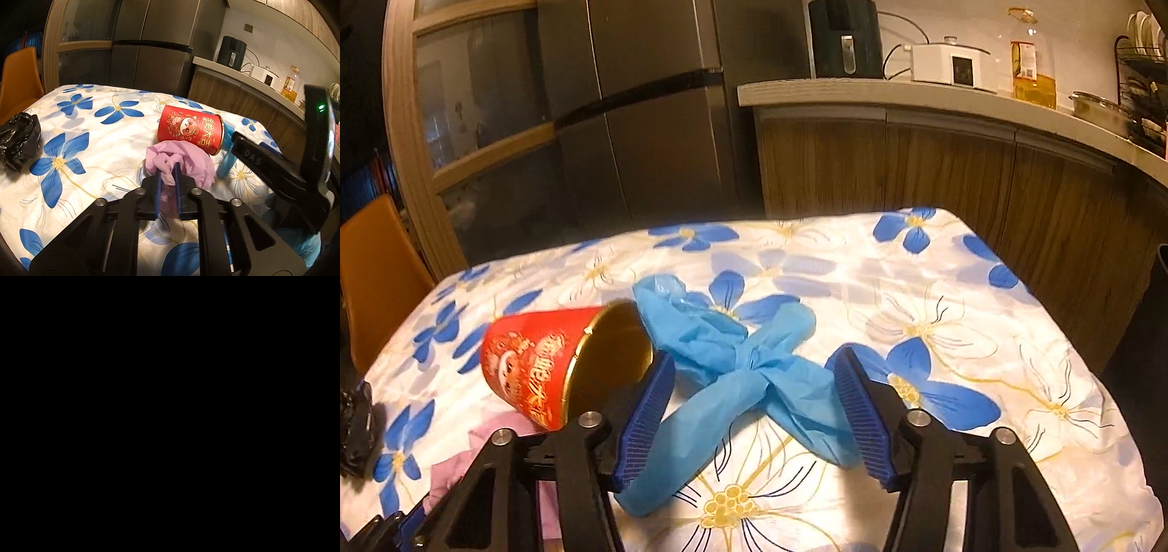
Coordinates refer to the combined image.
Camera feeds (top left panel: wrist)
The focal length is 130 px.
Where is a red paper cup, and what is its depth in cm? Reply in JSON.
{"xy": [189, 129], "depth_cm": 15.6}
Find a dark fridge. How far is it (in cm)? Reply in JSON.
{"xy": [153, 42], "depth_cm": 67.3}
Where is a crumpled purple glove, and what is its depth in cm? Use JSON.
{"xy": [191, 161], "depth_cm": 12.2}
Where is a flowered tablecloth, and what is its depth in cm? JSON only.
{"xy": [96, 148], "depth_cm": 14.9}
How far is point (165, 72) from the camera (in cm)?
73.5
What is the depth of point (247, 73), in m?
0.920
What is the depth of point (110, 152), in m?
0.152
